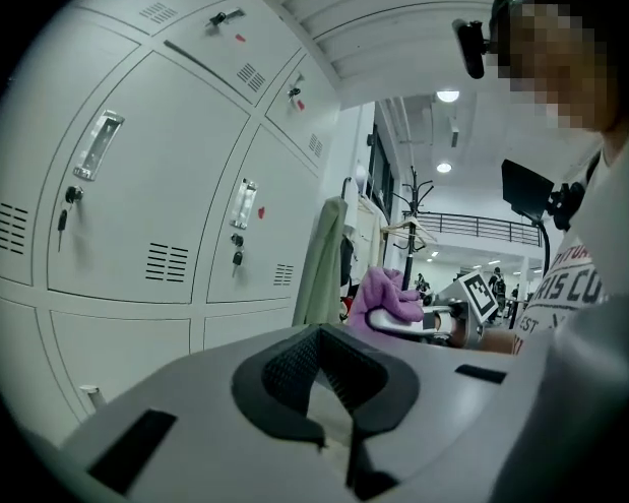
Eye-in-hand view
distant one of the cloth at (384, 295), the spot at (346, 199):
the spot at (346, 199)
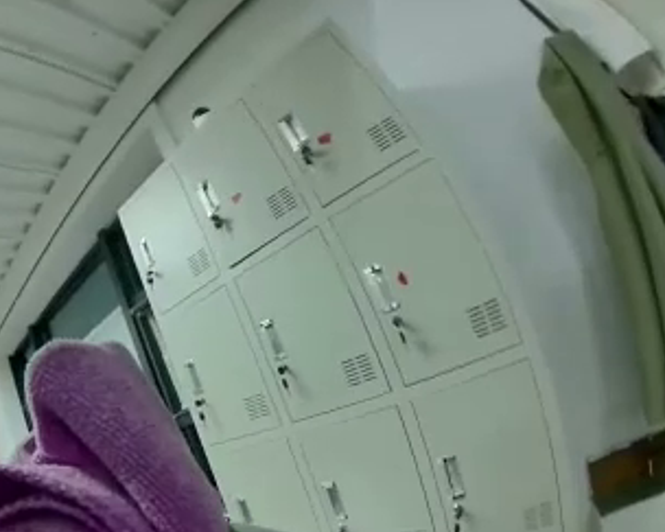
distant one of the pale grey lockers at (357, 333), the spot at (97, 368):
the pale grey lockers at (357, 333)
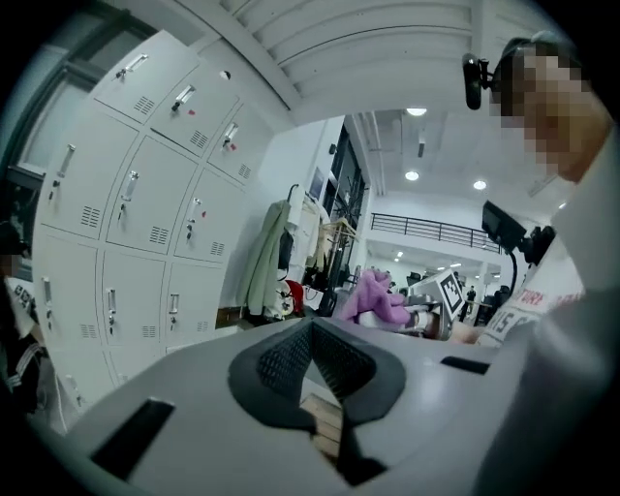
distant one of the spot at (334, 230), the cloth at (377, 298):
the spot at (334, 230)
